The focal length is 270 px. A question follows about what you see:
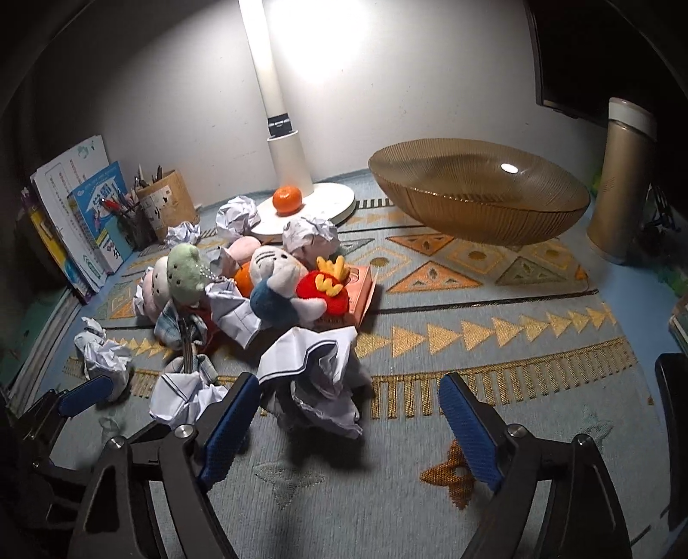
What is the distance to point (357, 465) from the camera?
0.431ft

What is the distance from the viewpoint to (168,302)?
0.187 m

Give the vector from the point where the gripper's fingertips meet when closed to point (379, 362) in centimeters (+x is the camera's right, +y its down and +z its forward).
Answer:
(2.1, 0.3, 4.9)

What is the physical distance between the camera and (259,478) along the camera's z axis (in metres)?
0.130

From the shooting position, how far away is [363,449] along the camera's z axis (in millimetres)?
138

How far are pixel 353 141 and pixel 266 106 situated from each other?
15.3 cm

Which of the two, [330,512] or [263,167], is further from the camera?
[263,167]

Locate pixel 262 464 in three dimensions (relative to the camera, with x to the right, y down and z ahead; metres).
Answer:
(-0.053, 0.098, 0.137)

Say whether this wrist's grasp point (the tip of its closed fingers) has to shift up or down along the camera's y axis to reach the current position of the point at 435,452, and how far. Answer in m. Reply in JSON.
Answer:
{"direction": "down", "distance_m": 0.047}

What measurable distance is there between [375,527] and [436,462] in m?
0.051

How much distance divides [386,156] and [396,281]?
19.6 cm

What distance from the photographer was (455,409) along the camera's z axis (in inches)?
3.75

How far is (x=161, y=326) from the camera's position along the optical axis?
0.606 feet

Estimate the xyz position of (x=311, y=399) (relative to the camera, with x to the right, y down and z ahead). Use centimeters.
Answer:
(-1.8, 4.6, 12.4)

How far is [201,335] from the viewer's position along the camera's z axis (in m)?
0.185

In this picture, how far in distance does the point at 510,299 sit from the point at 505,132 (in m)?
0.335

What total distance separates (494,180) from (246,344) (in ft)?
1.301

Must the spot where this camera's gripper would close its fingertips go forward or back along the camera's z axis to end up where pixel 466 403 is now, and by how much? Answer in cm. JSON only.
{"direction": "back", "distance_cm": 4.2}

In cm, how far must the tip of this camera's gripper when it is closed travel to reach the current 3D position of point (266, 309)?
6.8

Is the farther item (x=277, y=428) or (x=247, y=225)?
(x=247, y=225)

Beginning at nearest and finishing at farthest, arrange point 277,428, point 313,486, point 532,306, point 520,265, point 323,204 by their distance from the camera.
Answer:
point 313,486, point 277,428, point 532,306, point 520,265, point 323,204

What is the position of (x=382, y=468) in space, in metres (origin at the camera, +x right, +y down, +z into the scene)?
(0.019, 0.092, 0.128)

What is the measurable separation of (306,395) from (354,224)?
0.797ft

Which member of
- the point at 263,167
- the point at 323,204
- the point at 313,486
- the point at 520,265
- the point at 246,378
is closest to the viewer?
the point at 246,378

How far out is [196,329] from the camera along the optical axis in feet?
0.607

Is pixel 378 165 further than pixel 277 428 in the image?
Yes

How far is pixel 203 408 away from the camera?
13.6cm
